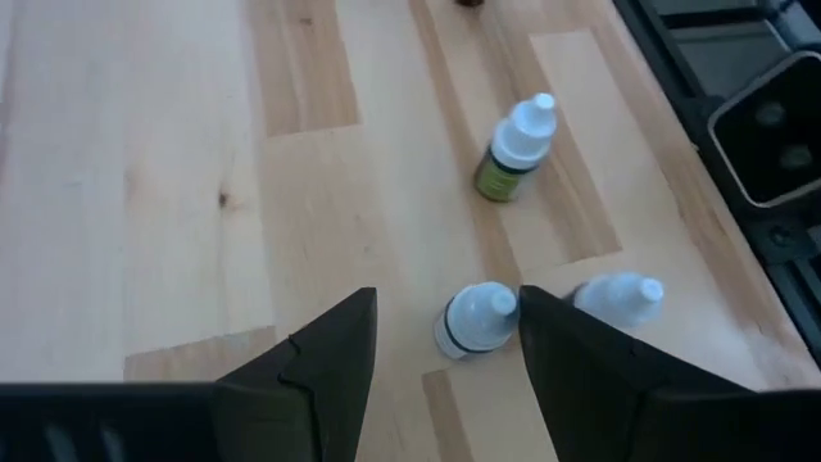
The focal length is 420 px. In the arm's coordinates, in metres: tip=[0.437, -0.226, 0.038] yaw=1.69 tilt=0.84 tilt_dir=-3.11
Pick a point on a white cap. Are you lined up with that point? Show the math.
White cap: pixel (473, 322)
Going straight down, the gripper lands at: (443, 321)
Gap right in the image ≈ 0.007 m
Gap up in the image ≈ -0.003 m
Image right, in the arm's axes = (cos(yaw), sin(yaw)) = (cos(1.69), sin(1.69)) = (-0.119, 0.993)
Image up, in the arm's axes = (-sin(yaw), cos(yaw)) = (-0.993, -0.119)
Move = gap right × image right + gap up × image up = 0.007 × (-0.119, 0.993) + (-0.003) × (-0.993, -0.119) = (0.002, 0.007) m
Target = tip + move = (0.437, -0.226) + (0.002, 0.007) = (0.439, -0.219) m
Distance to move = √(0.002² + 0.007²) = 0.007 m
Lined up (within 0.02 m)? 0.007 < 0.02, so yes
